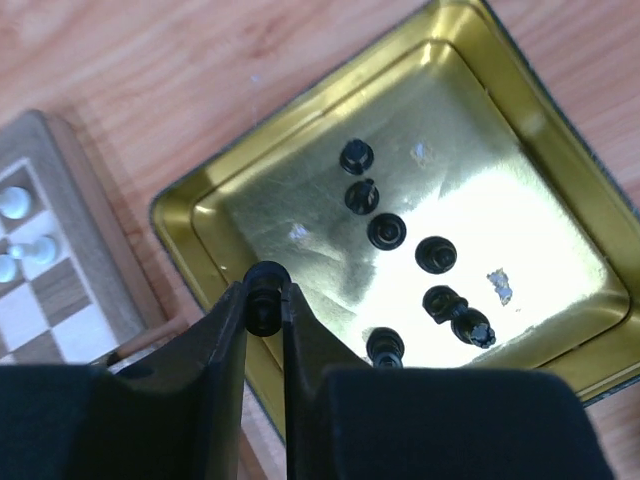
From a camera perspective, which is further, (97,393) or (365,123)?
(365,123)

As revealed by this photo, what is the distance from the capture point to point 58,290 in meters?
0.225

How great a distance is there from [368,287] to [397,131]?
0.275 feet

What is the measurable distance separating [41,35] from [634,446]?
40.2 centimetres

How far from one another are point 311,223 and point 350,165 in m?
0.037

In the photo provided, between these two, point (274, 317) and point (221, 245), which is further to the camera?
point (221, 245)

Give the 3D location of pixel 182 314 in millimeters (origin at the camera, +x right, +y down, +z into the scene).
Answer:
(-81, 44, 246)

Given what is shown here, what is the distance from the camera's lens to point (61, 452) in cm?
2.9

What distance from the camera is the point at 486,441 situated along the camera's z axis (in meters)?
0.031

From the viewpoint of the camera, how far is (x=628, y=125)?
0.221 metres

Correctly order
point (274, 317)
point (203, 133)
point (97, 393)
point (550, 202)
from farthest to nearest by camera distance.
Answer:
point (203, 133)
point (550, 202)
point (274, 317)
point (97, 393)

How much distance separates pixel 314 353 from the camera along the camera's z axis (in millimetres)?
85

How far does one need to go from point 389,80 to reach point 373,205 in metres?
0.066

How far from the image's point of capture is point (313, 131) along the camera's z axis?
23.4 centimetres

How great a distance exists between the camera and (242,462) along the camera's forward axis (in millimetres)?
243

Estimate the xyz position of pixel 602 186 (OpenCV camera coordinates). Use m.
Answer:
(0.112, -0.021, 0.180)

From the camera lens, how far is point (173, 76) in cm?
24.5
